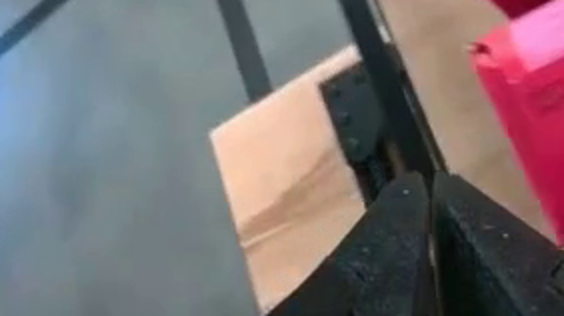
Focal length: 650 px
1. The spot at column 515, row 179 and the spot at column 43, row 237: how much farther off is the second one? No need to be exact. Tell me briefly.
About 6 ft further away.
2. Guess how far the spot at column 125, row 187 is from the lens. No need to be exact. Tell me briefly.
Looks like 6 ft.
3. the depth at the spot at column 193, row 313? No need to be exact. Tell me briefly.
That's 5 ft.
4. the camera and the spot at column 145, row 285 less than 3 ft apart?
No.
